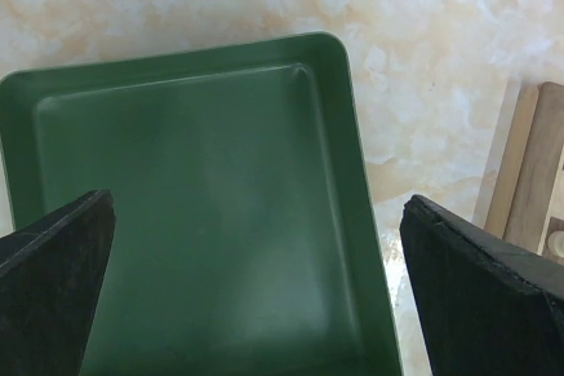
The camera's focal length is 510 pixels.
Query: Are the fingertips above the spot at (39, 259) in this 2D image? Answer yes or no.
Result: yes
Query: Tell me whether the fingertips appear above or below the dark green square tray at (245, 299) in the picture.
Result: above
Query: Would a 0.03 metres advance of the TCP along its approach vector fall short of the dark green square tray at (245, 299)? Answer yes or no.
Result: yes
